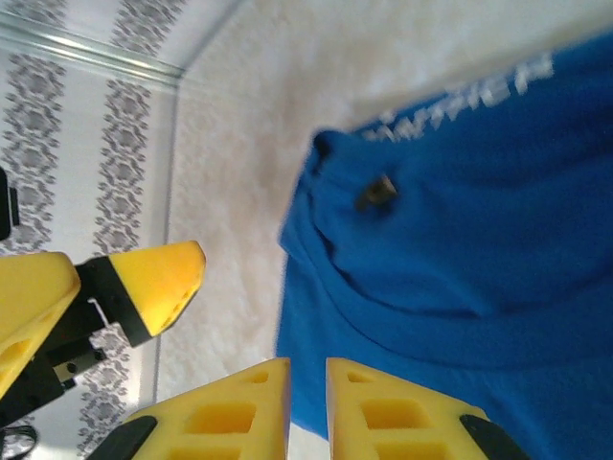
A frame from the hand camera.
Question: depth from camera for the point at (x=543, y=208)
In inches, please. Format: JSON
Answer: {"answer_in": 4.5}

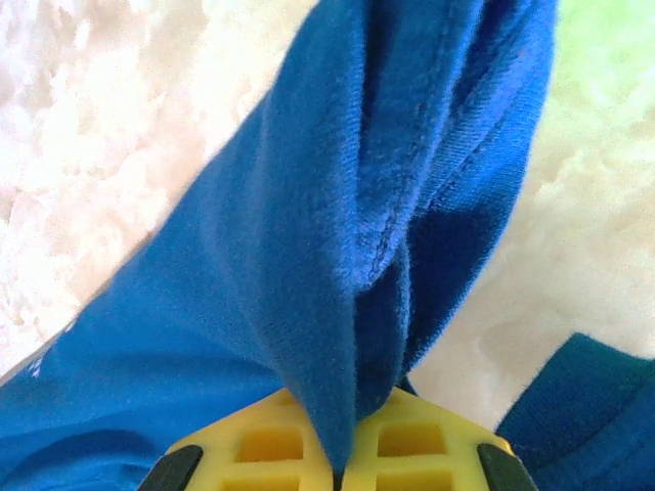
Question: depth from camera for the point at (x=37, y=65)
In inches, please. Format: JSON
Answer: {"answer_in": 10.2}

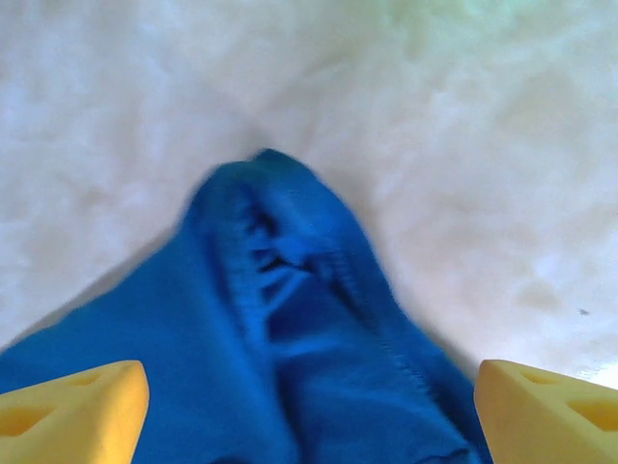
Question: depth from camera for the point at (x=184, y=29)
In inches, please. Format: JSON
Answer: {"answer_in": 7.9}

